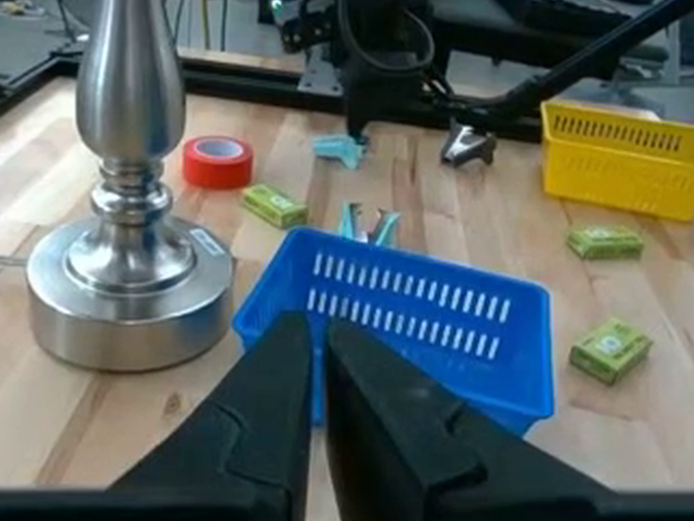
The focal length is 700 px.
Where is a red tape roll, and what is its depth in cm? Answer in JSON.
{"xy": [215, 154], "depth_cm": 61.4}
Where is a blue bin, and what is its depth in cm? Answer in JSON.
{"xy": [459, 316], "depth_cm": 41.8}
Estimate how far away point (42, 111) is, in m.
0.706
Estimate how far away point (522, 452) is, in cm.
6.4
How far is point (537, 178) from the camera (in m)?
0.682
